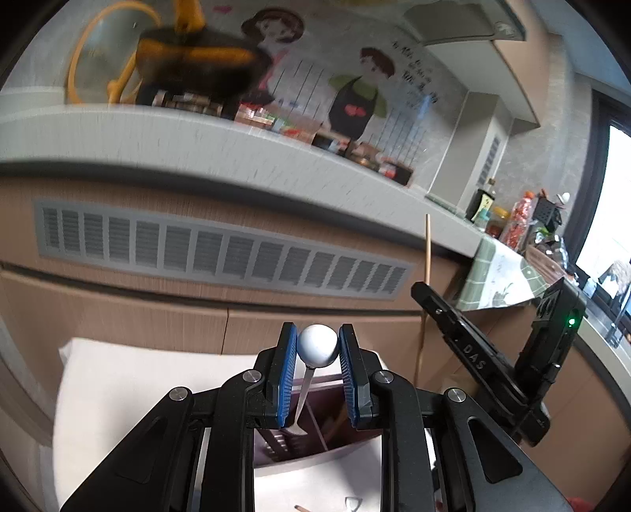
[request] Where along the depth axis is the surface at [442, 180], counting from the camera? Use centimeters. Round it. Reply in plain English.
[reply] The distance between the lens and the surface at [442, 180] is 99 centimeters.
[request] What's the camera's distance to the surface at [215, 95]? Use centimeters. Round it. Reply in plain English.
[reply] Relative to the camera, the surface at [215, 95] sits at a depth of 34 centimeters.
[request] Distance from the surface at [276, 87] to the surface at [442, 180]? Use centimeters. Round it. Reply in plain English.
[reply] From the surface at [442, 180] to the surface at [276, 87] it is 84 centimeters.
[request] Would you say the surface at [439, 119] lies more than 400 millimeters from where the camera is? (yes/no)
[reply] Yes
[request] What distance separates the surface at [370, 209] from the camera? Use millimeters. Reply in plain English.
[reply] In this image, the depth of the surface at [370, 209] is roughly 285 millimeters.
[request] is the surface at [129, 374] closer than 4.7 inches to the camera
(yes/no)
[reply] No
